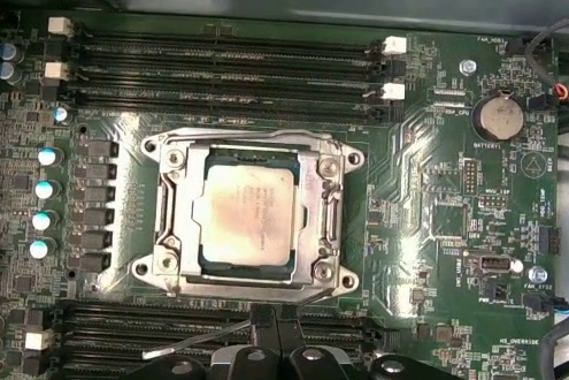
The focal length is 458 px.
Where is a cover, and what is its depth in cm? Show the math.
Position in the image: (170, 214)
Edges: (243, 301), (250, 130)
Size in the image = √((250 - 243)² + (301 - 130)²) = 171 px
Actual size ≈ 7.7 cm
Depth = focal length · actual size / size in the image = 458 · 7.7 / 171 = 20.6 cm
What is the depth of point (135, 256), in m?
0.207
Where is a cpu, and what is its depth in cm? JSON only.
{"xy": [250, 212], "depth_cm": 20.1}
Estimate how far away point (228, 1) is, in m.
0.202
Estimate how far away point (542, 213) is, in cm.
21.0
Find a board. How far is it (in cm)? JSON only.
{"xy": [433, 214], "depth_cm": 21.0}
